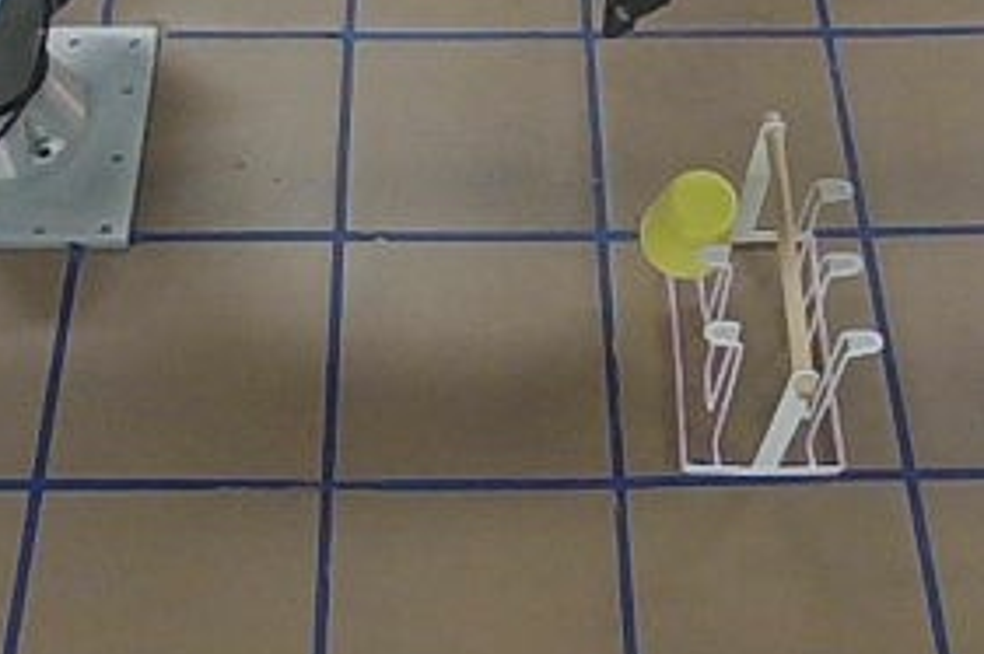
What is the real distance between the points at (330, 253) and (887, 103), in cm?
55.8
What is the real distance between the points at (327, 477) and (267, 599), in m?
0.11
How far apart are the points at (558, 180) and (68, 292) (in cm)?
45.8
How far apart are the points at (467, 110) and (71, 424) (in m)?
0.47
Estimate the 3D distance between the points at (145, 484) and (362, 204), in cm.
32.4
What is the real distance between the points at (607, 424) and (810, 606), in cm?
21.6
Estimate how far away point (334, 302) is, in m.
1.15
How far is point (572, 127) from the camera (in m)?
1.24
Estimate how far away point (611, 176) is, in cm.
121.2
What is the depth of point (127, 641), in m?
1.00
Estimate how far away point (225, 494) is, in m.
1.06
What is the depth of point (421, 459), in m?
1.07
